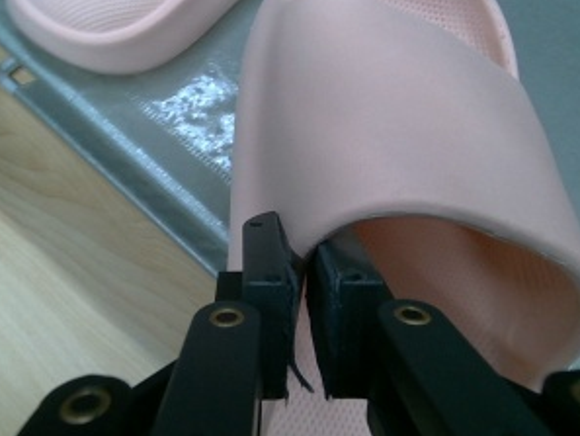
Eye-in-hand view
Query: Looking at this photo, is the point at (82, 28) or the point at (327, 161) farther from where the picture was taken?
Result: I think the point at (82, 28).
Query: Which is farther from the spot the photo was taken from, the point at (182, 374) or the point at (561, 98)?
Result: That would be the point at (561, 98).
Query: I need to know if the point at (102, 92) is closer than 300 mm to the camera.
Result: yep
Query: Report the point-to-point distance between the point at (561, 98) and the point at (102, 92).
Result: Roughly 222 mm in a straight line.
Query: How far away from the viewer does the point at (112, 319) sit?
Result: That's 339 mm.
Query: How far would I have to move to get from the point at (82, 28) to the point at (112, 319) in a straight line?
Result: It comes to 241 mm.
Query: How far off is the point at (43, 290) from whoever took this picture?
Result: About 338 mm.
